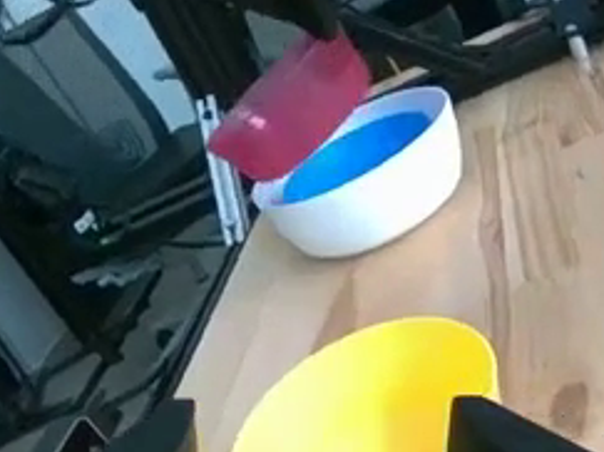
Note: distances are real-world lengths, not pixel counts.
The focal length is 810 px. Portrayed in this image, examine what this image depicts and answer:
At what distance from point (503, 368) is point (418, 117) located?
27.7 centimetres

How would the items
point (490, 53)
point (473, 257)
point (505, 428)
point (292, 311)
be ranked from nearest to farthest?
point (505, 428), point (473, 257), point (292, 311), point (490, 53)

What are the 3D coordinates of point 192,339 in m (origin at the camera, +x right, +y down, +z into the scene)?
(-0.082, 0.085, 0.597)

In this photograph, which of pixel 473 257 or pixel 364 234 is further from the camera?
pixel 364 234

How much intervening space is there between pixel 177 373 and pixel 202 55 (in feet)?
1.121

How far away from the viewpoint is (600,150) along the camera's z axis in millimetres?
532

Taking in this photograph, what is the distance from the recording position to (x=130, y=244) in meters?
0.906

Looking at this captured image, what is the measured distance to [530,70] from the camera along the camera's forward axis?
2.378 feet

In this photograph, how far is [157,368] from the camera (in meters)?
0.587

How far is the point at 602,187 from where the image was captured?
492mm

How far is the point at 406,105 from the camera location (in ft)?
2.068

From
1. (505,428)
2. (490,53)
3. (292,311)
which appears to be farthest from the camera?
(490,53)

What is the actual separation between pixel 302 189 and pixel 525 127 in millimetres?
177

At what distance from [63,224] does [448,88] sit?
0.450 meters

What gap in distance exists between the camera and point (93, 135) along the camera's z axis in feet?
9.353

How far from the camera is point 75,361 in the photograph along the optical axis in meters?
2.963

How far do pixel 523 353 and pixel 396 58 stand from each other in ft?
1.390

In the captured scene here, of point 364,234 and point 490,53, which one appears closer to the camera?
point 364,234

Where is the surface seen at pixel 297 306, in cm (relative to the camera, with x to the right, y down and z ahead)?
(-0.4, 5.6, 55.6)

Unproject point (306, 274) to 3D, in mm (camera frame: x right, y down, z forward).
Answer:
(3, 36, 593)

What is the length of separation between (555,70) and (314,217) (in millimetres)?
276

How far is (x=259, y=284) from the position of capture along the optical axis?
0.617m
